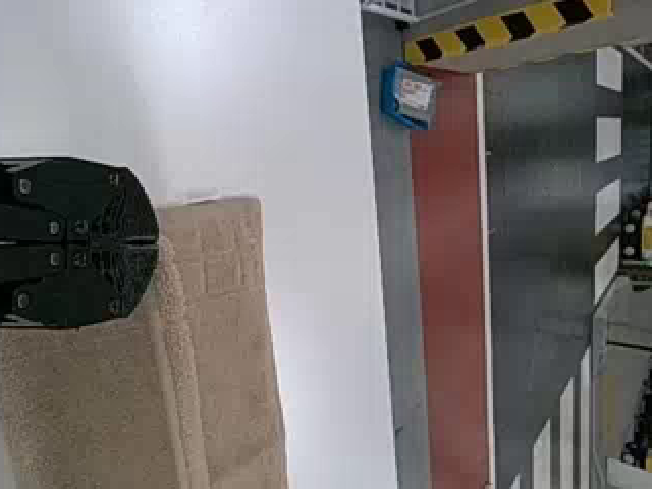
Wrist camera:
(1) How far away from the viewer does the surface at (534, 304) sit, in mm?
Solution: 3894 millimetres or so.
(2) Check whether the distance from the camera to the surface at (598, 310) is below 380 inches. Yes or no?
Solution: yes
